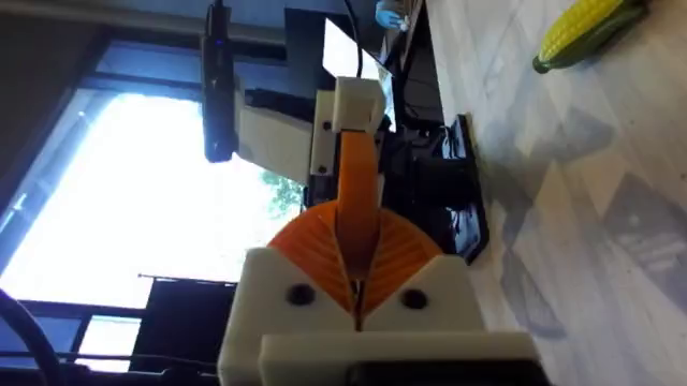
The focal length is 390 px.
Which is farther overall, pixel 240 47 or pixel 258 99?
pixel 240 47

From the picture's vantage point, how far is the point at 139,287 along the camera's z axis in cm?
223.8

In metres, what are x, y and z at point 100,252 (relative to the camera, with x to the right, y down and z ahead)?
(-1.470, 0.387, 2.321)

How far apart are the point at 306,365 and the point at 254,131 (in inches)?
12.65

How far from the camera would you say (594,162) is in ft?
0.896

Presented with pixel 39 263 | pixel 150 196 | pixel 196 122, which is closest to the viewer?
pixel 39 263

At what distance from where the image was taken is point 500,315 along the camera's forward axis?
1.239 ft

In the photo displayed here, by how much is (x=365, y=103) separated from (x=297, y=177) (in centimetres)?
11.4

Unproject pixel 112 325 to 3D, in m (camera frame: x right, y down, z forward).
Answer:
(-1.236, 0.724, 2.048)

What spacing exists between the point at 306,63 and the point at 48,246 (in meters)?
1.849

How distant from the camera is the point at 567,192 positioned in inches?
11.77

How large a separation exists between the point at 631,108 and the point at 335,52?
0.906 m

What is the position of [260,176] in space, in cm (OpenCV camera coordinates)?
(-63.7, -7.8, 282.7)

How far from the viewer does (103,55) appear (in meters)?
3.195

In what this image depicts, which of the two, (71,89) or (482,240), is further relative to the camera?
(71,89)

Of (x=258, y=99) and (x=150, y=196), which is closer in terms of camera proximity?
(x=258, y=99)

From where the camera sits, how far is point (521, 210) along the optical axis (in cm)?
36.3

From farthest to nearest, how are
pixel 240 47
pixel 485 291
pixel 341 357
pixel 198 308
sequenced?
pixel 240 47
pixel 198 308
pixel 485 291
pixel 341 357

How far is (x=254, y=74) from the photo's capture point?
11.183 ft

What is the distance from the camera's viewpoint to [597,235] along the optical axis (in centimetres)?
26.2

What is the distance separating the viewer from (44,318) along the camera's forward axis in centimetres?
202.4

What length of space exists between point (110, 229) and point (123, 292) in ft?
1.425

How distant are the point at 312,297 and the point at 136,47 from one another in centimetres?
388.2
